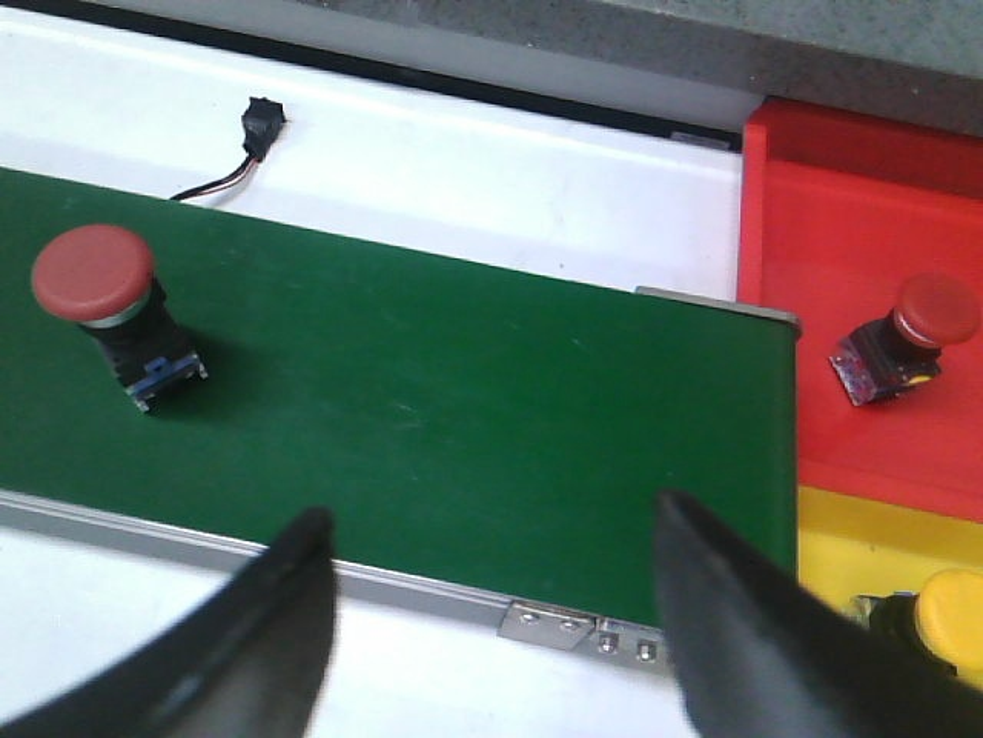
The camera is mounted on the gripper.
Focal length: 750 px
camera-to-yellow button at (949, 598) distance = 290 millimeters
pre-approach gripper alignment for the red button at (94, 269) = 132 millimeters to the left, 8 millimeters up
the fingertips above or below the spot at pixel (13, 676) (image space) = above
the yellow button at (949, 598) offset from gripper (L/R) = 172 millimeters to the right
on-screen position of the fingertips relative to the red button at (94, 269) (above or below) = below
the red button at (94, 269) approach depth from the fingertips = 144 millimeters
